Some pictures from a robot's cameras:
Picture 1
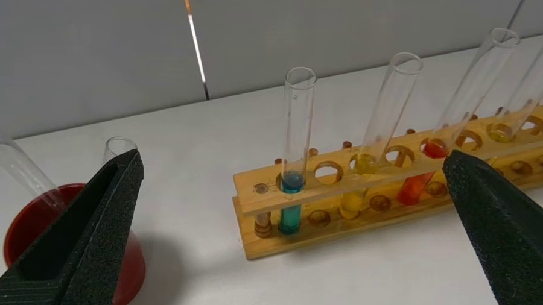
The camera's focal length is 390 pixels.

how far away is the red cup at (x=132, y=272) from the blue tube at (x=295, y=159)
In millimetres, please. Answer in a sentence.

In the real scene, the blue tube at (x=295, y=159) and the red cup at (x=132, y=272) are separated by 164 millimetres, point to point.

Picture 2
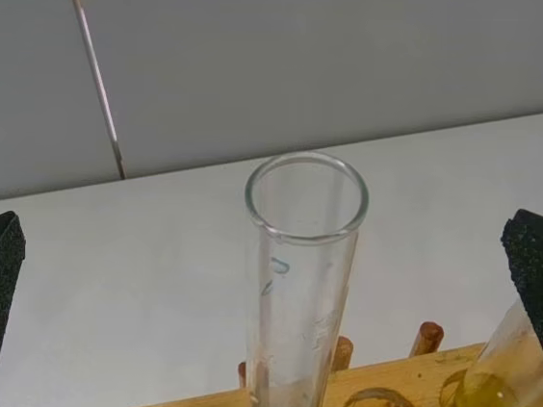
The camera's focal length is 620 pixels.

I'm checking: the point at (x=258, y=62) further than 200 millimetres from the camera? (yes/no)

Yes

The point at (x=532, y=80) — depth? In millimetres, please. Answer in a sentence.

The camera sees the point at (x=532, y=80) at a depth of 384 millimetres.

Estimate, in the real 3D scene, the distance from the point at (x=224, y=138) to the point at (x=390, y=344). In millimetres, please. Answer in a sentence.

The segment joining the point at (x=224, y=138) and the point at (x=390, y=344) has a length of 150 millimetres.

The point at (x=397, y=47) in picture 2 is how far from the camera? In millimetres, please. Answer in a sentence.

The photo places the point at (x=397, y=47) in picture 2 at a depth of 342 millimetres.

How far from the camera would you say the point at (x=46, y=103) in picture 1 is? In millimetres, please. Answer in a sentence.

The z-distance from the camera to the point at (x=46, y=103) in picture 1 is 432 millimetres.

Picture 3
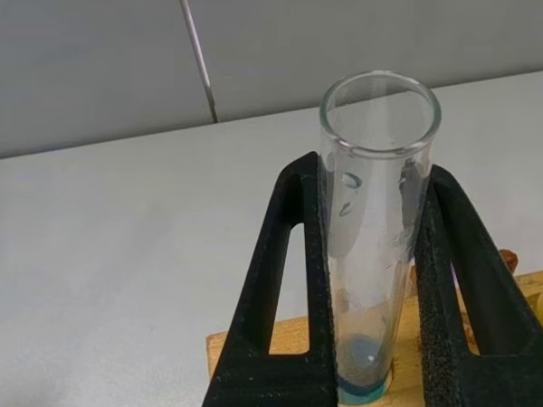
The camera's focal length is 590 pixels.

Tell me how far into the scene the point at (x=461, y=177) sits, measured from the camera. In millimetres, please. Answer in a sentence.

By my estimate, the point at (x=461, y=177) is 316 millimetres from the camera.

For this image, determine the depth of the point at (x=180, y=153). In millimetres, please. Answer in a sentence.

The camera sees the point at (x=180, y=153) at a depth of 354 millimetres.

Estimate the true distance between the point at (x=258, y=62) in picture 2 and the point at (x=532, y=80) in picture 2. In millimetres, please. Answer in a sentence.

A string stretched from the point at (x=258, y=62) in picture 2 to the point at (x=532, y=80) in picture 2 would measure 168 millimetres.

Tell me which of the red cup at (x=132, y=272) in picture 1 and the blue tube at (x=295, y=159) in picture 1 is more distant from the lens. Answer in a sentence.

Of the red cup at (x=132, y=272) in picture 1 and the blue tube at (x=295, y=159) in picture 1, the more distant from the viewpoint is the red cup.

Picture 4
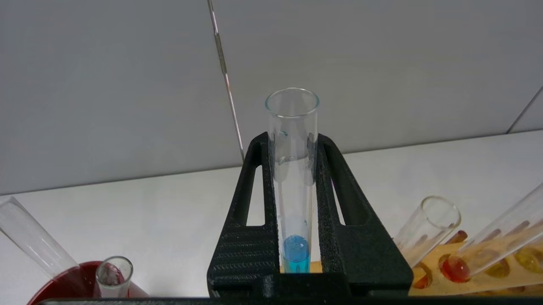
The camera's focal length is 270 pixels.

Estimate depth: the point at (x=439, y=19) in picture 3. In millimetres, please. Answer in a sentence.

The point at (x=439, y=19) in picture 3 has a depth from the camera of 326 millimetres.

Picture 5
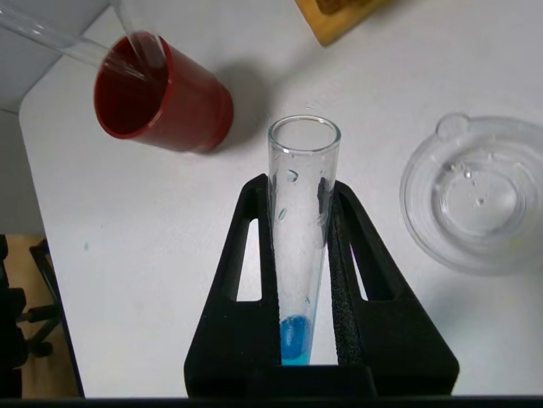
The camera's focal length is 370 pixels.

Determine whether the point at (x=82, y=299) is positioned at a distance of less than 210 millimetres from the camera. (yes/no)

No

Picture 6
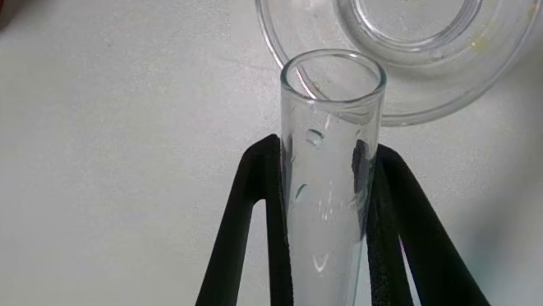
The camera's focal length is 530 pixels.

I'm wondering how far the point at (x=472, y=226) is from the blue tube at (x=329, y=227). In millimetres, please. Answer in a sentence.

The 3D distance between the blue tube at (x=329, y=227) and the point at (x=472, y=226) comes to 116 millimetres.

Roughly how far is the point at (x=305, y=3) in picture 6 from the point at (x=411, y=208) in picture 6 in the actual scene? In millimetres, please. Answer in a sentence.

The vector from the point at (x=305, y=3) in picture 6 to the point at (x=411, y=208) in picture 6 has a length of 131 millimetres.

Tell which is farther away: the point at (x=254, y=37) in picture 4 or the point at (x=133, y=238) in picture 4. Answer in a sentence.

Between the point at (x=133, y=238) in picture 4 and the point at (x=254, y=37) in picture 4, the one that lies farther from the camera is the point at (x=133, y=238) in picture 4.

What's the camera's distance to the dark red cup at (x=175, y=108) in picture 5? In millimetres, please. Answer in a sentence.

The z-distance from the camera to the dark red cup at (x=175, y=108) in picture 5 is 254 millimetres.

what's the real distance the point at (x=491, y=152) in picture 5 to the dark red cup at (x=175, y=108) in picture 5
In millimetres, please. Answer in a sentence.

The direct distance between the point at (x=491, y=152) in picture 5 and the dark red cup at (x=175, y=108) in picture 5 works out to 215 millimetres.

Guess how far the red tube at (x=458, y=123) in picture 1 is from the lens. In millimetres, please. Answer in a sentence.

Seen from the camera, the red tube at (x=458, y=123) in picture 1 lies at a depth of 287 millimetres.

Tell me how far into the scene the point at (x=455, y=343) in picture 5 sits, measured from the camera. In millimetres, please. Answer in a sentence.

The point at (x=455, y=343) in picture 5 lies at roughly 241 millimetres from the camera.

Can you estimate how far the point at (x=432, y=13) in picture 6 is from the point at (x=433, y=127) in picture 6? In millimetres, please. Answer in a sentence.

The point at (x=432, y=13) in picture 6 lies at a distance from the point at (x=433, y=127) in picture 6 of about 43 millimetres.

